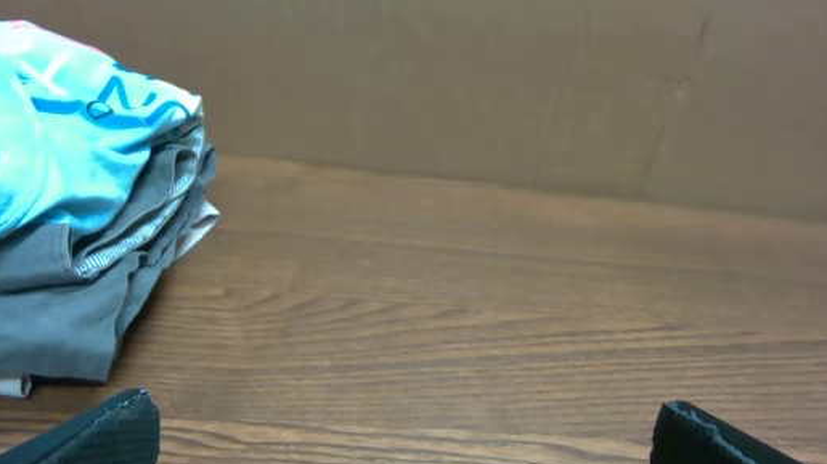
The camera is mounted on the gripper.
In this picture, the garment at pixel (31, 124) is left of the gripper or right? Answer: Left
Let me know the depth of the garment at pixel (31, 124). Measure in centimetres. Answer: 28.5 cm
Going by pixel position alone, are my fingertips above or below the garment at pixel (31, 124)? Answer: Below
